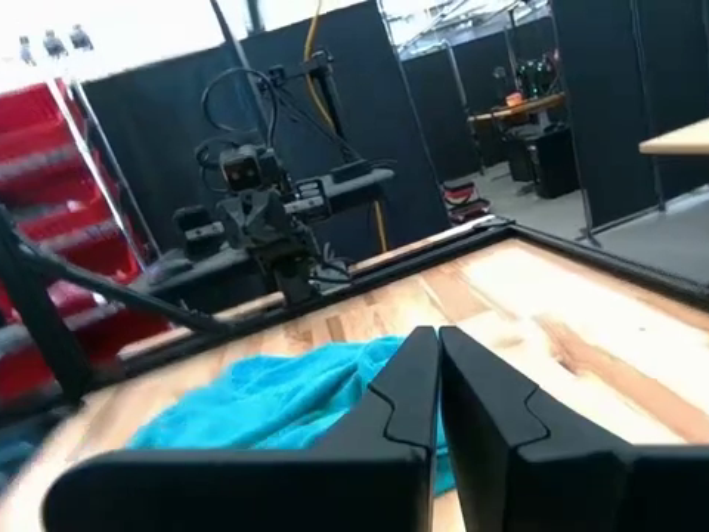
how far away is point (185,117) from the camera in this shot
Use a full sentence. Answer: From where the picture was taken, point (185,117) is about 96.4 in away.
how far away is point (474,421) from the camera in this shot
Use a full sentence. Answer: From where the picture was taken, point (474,421) is about 2.9 in away.
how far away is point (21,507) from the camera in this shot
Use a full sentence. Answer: From where the picture was taken, point (21,507) is about 20.5 in away.
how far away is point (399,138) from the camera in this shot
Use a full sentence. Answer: From where the picture was taken, point (399,138) is about 112.7 in away.
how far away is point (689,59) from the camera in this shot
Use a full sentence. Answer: From where the picture was taken, point (689,59) is about 115.8 in away.
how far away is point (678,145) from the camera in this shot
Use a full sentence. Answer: From where the picture was taken, point (678,145) is about 56.1 in away.
